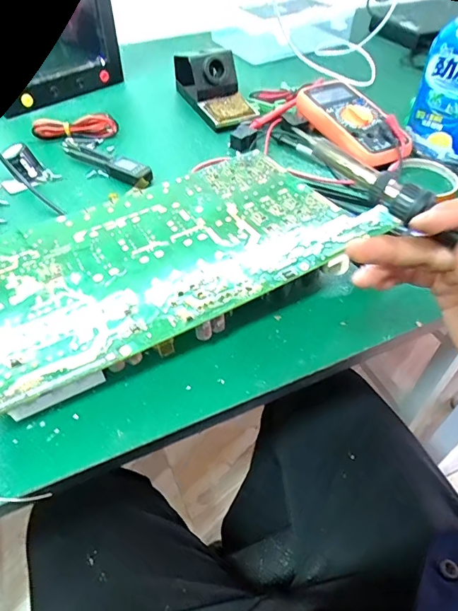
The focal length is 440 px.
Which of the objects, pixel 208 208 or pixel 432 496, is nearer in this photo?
pixel 208 208

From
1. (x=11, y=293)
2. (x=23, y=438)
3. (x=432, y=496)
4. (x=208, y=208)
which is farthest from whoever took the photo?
(x=432, y=496)

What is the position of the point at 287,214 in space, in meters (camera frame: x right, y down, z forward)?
(0.054, -0.084, 0.408)

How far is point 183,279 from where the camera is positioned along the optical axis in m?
0.362

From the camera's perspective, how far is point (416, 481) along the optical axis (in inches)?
19.90

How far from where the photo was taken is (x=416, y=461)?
53.1 cm

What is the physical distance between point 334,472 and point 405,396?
599mm

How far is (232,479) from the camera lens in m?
1.072

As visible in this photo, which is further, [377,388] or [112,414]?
[377,388]

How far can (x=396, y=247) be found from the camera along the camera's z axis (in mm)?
240

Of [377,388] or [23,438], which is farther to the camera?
[377,388]

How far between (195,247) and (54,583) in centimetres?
39.5

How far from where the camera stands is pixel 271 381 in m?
0.355

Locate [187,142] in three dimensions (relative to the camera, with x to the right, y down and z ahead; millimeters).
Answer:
(-59, -233, 631)

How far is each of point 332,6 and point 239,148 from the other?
0.487 meters

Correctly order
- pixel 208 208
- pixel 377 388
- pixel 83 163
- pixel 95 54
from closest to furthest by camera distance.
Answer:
pixel 208 208, pixel 83 163, pixel 95 54, pixel 377 388

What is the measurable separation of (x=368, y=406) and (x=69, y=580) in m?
0.409

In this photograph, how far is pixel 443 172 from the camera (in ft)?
1.804

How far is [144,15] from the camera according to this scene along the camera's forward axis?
102.7 cm

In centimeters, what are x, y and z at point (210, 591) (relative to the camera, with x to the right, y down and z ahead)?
(-1.9, 29.3, 45.2)

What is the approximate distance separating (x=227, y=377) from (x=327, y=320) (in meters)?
0.106

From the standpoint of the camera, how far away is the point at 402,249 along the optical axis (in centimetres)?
24.1

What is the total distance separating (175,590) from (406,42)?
102.1 centimetres
